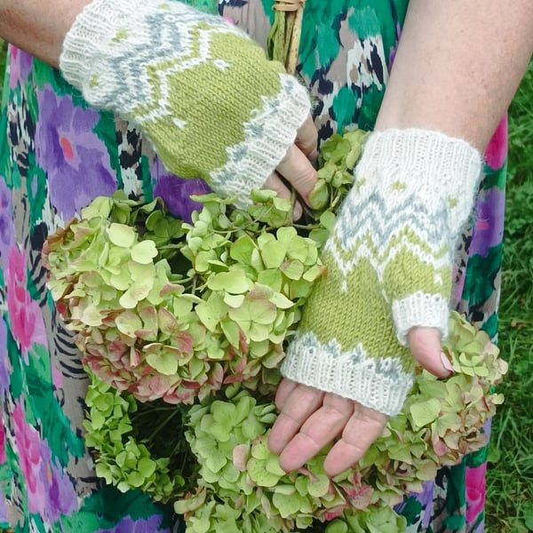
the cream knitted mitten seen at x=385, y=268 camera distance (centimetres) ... 67.0
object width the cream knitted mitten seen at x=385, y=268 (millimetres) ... 85
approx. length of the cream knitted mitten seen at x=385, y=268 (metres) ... 0.180
